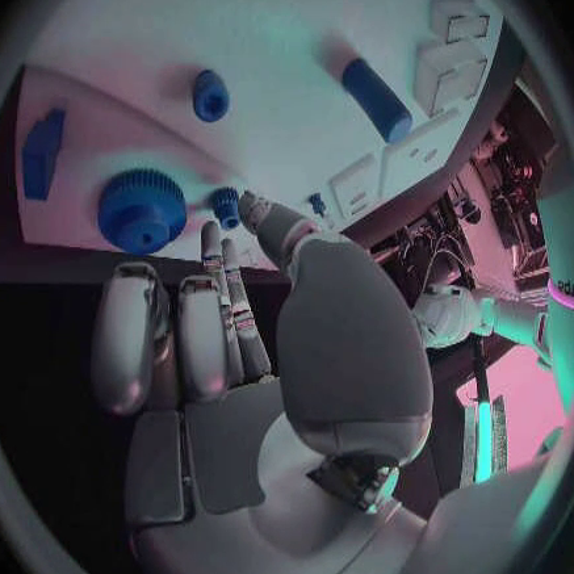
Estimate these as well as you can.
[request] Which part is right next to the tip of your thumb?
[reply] A small ridged blue part on the white board is next to my thumb tip.
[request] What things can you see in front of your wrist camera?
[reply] I can see my robotic hand, a white board with several blue parts on it, and another robot arm on the right.
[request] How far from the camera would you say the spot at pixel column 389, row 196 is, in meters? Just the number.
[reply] 0.261
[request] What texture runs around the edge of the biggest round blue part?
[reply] Fine ridges, like gear teeth
